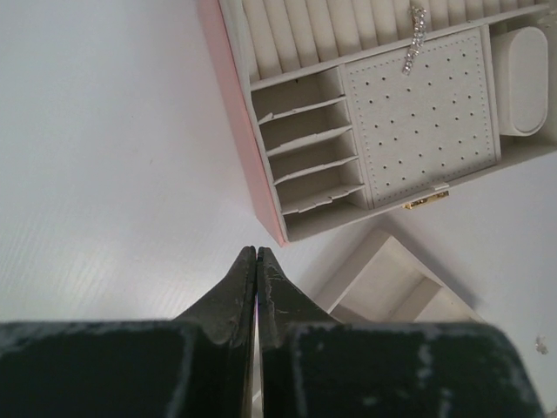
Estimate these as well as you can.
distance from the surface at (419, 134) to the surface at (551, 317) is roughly 33.9cm
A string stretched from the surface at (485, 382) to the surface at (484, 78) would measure 28.5cm.
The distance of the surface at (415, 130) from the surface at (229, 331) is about 23.1cm.
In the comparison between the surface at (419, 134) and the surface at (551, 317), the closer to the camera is the surface at (419, 134).
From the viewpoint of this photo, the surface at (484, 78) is 26.5cm away.
